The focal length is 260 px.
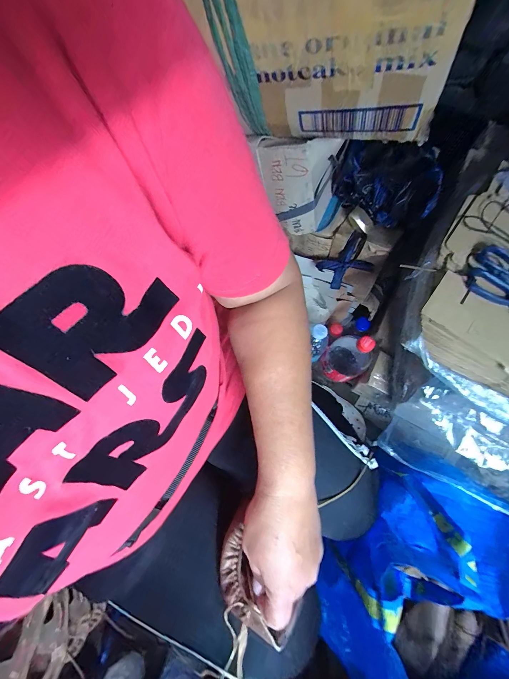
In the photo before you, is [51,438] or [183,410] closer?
[51,438]

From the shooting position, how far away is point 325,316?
646mm

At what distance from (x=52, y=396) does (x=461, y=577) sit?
496mm

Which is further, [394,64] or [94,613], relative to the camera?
[94,613]

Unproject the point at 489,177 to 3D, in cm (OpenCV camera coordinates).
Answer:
(38.8, -26.8, 43.7)

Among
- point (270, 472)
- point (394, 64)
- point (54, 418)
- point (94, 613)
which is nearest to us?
point (54, 418)

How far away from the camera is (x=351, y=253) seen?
52.9 cm

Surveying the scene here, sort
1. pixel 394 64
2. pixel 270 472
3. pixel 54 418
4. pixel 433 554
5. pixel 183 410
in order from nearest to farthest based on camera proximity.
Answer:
pixel 54 418, pixel 183 410, pixel 270 472, pixel 394 64, pixel 433 554

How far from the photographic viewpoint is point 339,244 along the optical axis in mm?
527

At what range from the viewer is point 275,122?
1.310ft

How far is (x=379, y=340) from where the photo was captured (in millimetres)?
625

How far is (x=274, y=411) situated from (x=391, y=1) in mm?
394

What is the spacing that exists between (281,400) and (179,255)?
15.6cm

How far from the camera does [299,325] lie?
0.841 feet

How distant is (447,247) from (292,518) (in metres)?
0.408

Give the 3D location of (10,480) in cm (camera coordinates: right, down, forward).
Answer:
(-11.5, 6.7, 12.5)

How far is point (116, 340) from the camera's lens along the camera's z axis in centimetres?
13.1

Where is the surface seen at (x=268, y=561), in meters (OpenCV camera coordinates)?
(0.012, 0.186, 0.222)

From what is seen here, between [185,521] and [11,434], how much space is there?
0.248m

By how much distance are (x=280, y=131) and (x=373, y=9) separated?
17.6 cm

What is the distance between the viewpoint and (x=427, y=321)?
0.354 m

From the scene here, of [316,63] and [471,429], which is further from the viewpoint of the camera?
[471,429]

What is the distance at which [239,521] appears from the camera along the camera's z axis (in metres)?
0.302
